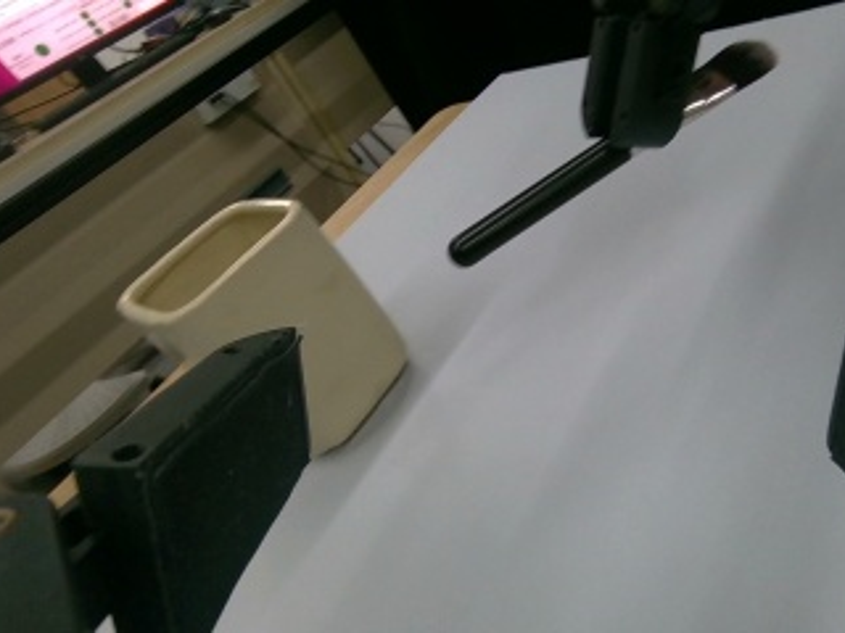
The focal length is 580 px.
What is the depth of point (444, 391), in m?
0.293
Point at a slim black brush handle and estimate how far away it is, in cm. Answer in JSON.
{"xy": [592, 164], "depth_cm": 20.3}
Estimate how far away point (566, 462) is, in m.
0.232
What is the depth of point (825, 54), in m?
0.369
